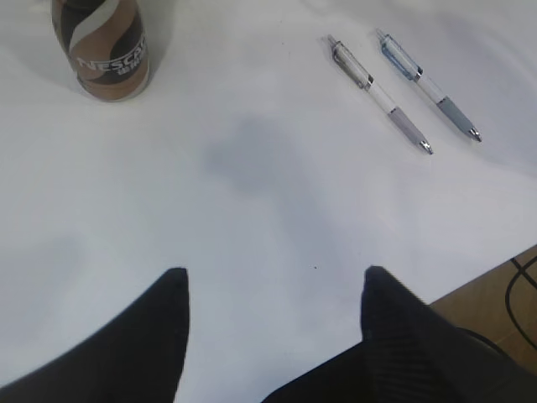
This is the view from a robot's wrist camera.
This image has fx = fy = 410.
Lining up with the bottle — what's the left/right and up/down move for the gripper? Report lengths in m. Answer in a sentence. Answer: Shift it 0.108 m left and 0.070 m up.
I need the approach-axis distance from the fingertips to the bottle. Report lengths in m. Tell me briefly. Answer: Still 0.172 m.
